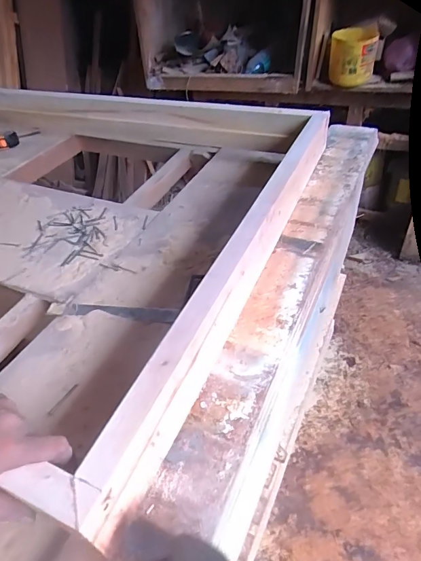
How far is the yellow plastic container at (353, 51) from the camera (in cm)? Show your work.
Endpoints: (354, 26), (354, 87)
Real size: about 23.5 cm
Apparent size = 87 - 26 = 61 px
Focal length: about 390 px
Distance from the camera = focal length * real size / apparent size = 390 * 23.5 / 61 = 150.2 cm
